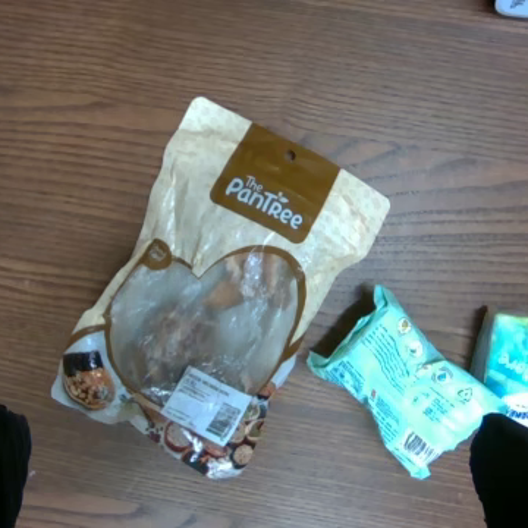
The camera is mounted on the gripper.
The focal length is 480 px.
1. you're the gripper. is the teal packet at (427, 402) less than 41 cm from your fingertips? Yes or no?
Yes.
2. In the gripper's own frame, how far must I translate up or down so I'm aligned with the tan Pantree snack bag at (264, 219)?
The gripper should go 3.6 cm down.
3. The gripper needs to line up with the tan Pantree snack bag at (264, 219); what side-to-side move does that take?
Close to 1.3 cm to the right.
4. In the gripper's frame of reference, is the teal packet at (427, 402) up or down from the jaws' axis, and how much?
The gripper should go 14.5 cm down.
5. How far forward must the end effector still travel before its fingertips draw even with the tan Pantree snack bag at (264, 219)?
Looks like 21.6 cm.
